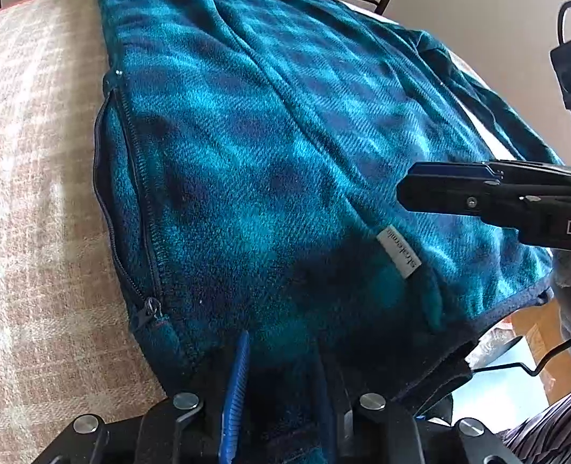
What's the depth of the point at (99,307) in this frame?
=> Approx. 0.144 m.
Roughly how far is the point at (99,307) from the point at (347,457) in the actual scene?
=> Approx. 0.137 m.
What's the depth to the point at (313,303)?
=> Approx. 0.158 m.
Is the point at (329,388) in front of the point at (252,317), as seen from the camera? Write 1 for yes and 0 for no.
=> 1
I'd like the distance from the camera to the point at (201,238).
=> Approx. 0.148 m.
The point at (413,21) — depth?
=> Approx. 1.324 m.
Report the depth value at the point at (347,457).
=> Approx. 0.061 m.
